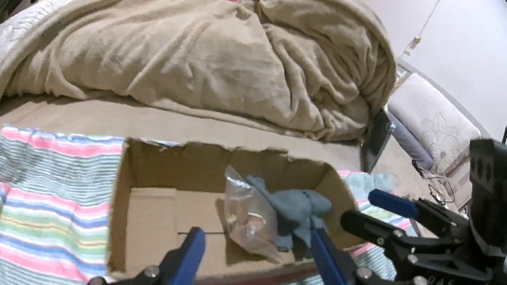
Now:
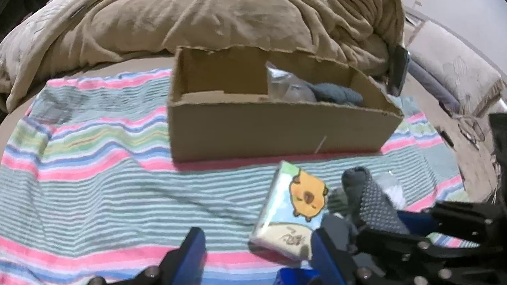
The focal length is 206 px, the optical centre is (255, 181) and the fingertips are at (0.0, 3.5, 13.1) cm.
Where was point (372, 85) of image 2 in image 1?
[345, 189]
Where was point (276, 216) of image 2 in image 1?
out of view
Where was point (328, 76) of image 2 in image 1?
[297, 175]
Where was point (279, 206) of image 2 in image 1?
out of view
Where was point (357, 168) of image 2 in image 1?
out of view
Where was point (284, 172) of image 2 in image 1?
out of view
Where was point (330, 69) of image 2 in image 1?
[301, 167]
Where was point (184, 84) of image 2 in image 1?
[133, 178]
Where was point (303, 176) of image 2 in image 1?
out of view
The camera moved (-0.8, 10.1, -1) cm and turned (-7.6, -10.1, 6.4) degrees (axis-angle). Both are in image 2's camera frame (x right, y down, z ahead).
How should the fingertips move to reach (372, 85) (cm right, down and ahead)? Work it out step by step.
In image 1: (345, 189)
Lens distortion: too large to triangulate
Estimated depth ~ 23.0 cm
Right of the camera ~ 16.3 cm
Down from the camera ~ -13.4 cm
From the fingertips = (right, down, depth) - fingertips = (16.3, -13.4, 23.0) - (0.0, 3.5, 13.1) = (16.3, -16.9, 9.9) cm
Between the fingers? no
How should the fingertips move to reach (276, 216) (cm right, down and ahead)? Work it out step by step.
In image 1: out of view, so can't triangulate
Estimated depth ~ 13.6 cm
Right of the camera = (x - centre x) * depth / focal length = (276 - 255) * 13.6 / 206 = 1.4 cm
Down from the camera = (y - centre y) * depth / focal length = (216 - 181) * 13.6 / 206 = 2.3 cm
From the fingertips = (right, down, depth) - fingertips = (1.4, 2.3, 13.6) - (0.0, 3.5, 13.1) = (1.4, -1.2, 0.5) cm
Between the fingers? maybe
